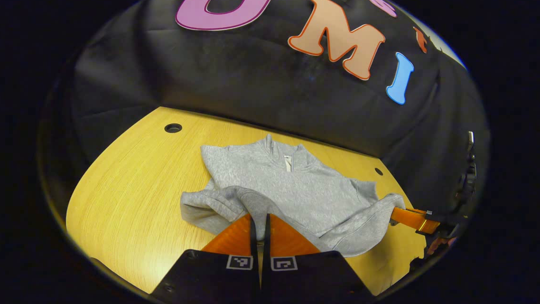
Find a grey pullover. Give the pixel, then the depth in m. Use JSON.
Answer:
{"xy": [292, 187], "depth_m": 0.311}

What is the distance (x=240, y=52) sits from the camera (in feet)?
1.054

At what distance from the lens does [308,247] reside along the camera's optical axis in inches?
3.12

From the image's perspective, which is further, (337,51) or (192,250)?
(337,51)

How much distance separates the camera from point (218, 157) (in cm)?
28.6

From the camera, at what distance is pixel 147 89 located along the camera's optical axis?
0.347 m

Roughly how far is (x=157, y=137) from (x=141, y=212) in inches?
9.52

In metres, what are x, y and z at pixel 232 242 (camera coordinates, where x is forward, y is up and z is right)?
(0.083, -0.069, -0.024)

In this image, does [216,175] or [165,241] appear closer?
[165,241]

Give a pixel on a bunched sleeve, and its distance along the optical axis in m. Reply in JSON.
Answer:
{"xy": [206, 206], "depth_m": 0.151}

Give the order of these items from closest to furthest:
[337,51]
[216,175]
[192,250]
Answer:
[192,250] < [216,175] < [337,51]

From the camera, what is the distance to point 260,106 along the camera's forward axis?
0.450m

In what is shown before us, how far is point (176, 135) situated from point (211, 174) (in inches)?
7.88

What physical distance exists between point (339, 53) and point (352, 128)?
31.2 cm

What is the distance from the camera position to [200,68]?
0.343 m

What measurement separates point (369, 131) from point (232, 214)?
0.613 m

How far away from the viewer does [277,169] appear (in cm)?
34.4

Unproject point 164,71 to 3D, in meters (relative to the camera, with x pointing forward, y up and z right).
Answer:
(0.323, 0.285, -0.324)

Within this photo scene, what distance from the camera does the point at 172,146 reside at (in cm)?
31.4

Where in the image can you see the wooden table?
(130, 201)
